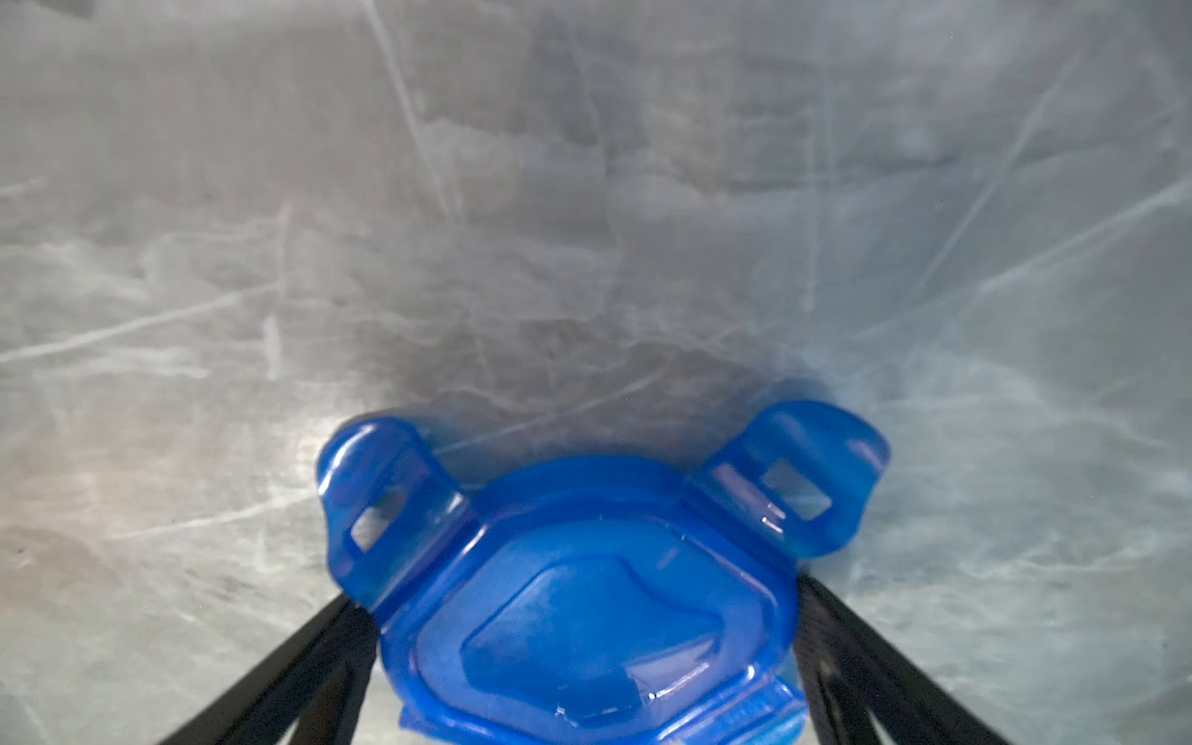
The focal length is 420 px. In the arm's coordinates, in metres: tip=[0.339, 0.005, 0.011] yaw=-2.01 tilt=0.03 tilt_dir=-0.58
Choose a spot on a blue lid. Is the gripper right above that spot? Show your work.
Blue lid: pixel (581, 603)
Going straight down, the gripper lands at: (585, 601)
Gap right in the picture: about -0.001 m
Gap up in the picture: about 0.009 m
Picture right, in the arm's axes = (cos(yaw), sin(yaw)) = (cos(-2.01), sin(-2.01)) = (-0.425, -0.905)
Picture up, in the arm's axes = (-sin(yaw), cos(yaw)) = (0.905, -0.425)
Move = gap right * picture right + gap up * picture up = -0.001 * (-0.425, -0.905) + 0.009 * (0.905, -0.425) = (0.009, -0.003) m
Target = tip + move = (0.339, 0.005) + (0.009, -0.003) = (0.348, 0.002) m
Distance to move = sqrt(0.009^2 + (-0.003)^2) = 0.009 m
Lined up (within 0.02 m)? 0.009 < 0.02, so yes
